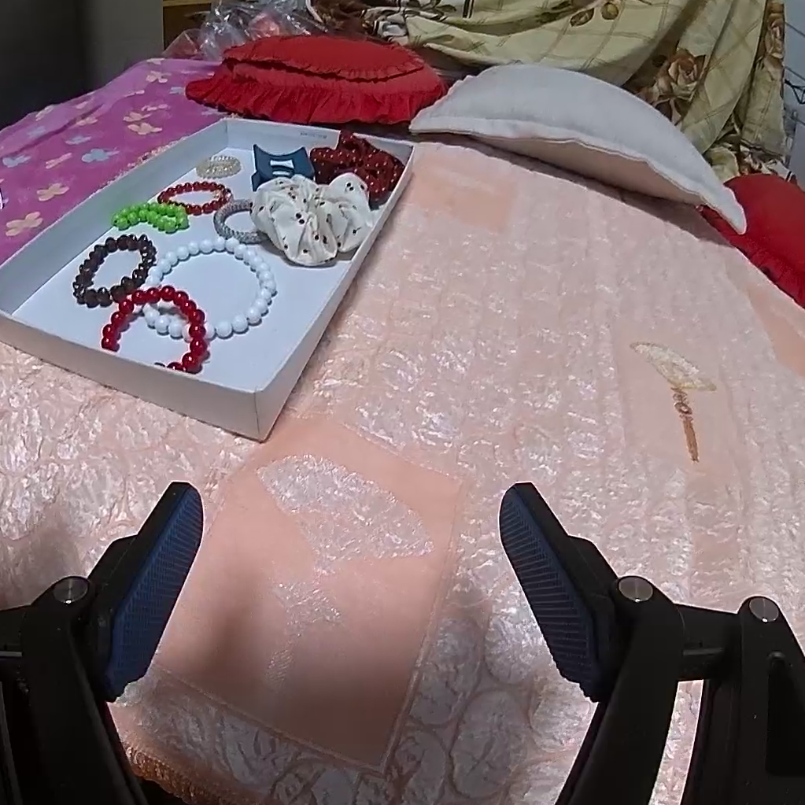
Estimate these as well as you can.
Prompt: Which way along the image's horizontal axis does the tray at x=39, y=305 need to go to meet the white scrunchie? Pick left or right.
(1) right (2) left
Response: 1

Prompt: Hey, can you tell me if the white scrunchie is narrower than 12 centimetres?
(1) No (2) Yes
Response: 2

